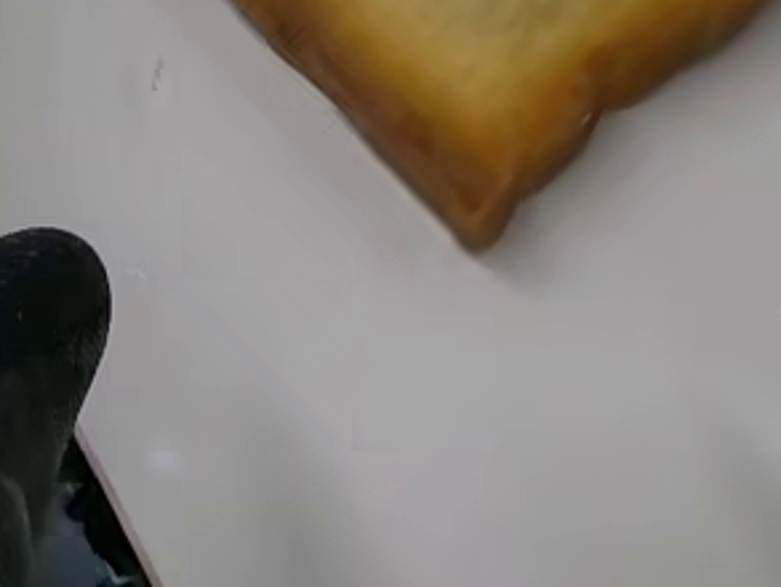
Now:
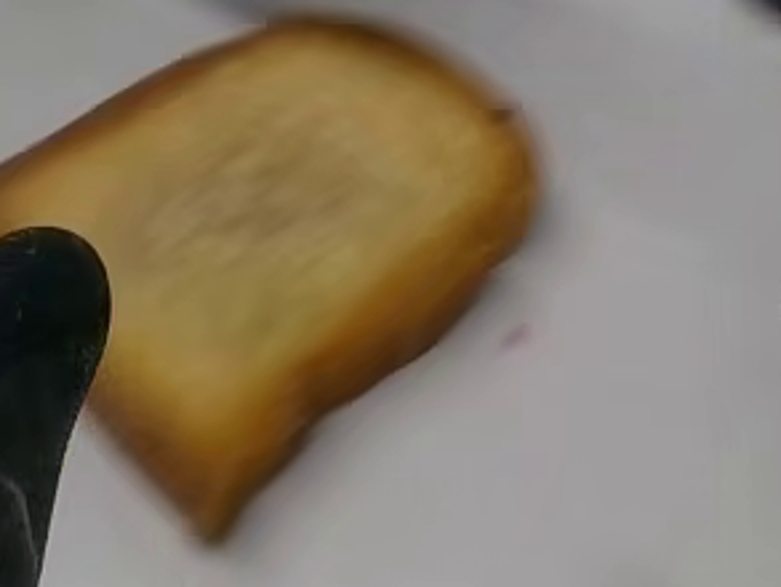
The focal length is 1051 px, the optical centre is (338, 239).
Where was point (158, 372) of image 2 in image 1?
[422, 59]
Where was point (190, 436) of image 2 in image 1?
[461, 131]
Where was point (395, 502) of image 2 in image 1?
[691, 218]
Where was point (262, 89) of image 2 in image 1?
out of view
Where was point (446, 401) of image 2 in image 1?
[753, 108]
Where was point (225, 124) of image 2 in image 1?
out of view
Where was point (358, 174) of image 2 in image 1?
out of view
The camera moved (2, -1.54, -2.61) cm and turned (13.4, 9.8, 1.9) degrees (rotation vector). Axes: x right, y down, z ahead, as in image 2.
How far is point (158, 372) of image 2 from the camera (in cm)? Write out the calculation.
Same point in image 1: (422, 59)
Lens distortion: small
Corrected for the turn = (422, 59) rotated by (-13.4, -9.8, -1.9) degrees = (239, 307)
Shift in x = 239 - 158 = 81 px
Pixels from centre = 239 - 338 = -99 px
Depth = (focal length × move right - pixels from centre × move ahead) / shift = (1051 × 2 - (-99) × (-2.61)) / 81 = (2102 - 258.39) / 81 = 1843.61 / 81 = 22.8 cm
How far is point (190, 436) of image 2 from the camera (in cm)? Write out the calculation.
Same point in image 1: (461, 131)
Lens distortion: small
Corrected for the turn = (461, 131) rotated by (-13.4, -9.8, -1.9) degrees = (280, 377)
Shift in x = 280 - 190 = 90 px
Pixels from centre = 280 - 338 = -58 px
Depth = (focal length × move right - pixels from centre × move ahead) / shift = (1051 × 2 - (-58) × (-2.61)) / 90 = (2102 - 151.38) / 90 = 1950.62 / 90 = 21.7 cm
